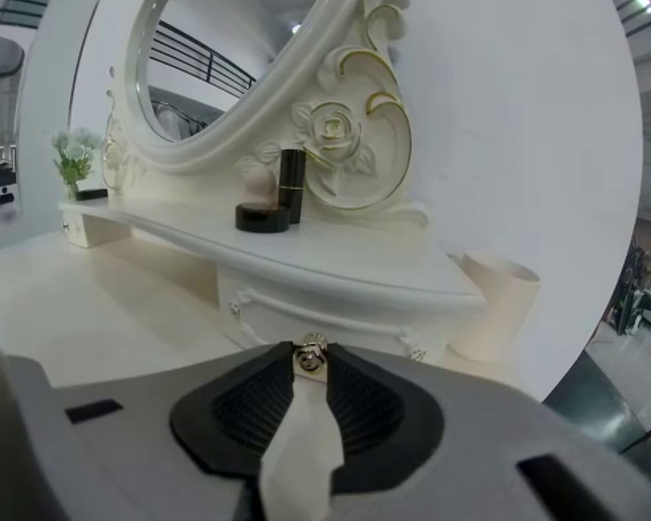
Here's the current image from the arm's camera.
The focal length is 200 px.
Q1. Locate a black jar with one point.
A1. (262, 220)

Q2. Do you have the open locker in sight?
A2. No.

